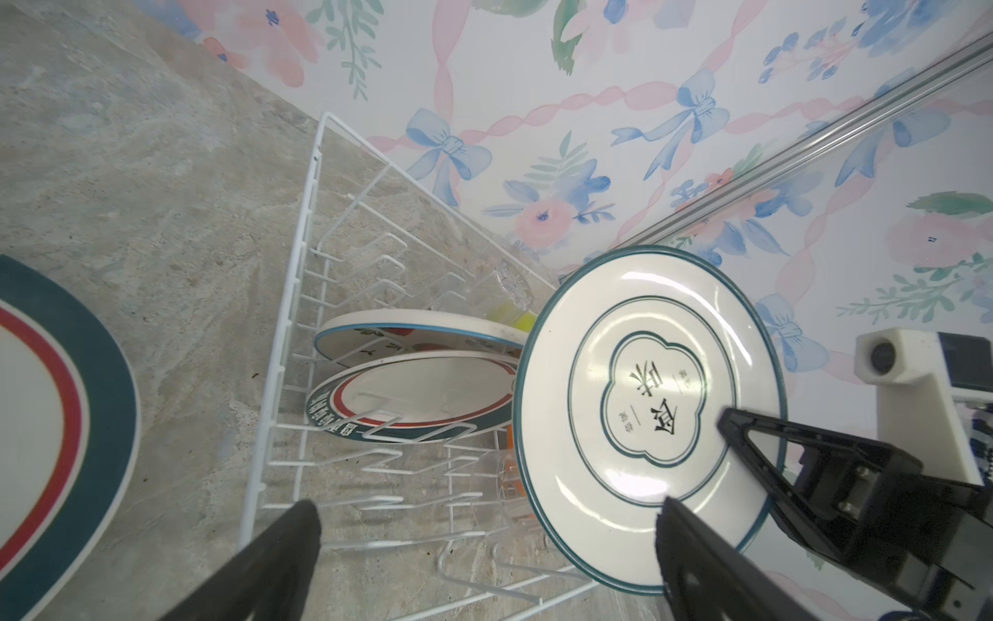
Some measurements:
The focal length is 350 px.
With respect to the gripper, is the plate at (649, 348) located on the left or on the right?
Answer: right
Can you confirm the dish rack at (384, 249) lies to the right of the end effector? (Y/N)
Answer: N
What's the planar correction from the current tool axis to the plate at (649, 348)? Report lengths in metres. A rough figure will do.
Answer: right by 0.10 metres; down by 0.02 metres
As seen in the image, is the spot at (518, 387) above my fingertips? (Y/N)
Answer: Y
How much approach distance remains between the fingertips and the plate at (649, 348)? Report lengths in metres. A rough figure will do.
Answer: 0.12 metres
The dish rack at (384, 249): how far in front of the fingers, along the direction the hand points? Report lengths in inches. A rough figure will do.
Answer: 14 inches
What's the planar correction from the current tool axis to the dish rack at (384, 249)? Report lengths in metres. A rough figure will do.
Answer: left by 0.12 metres; down by 0.03 metres
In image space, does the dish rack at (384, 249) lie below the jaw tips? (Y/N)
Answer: N
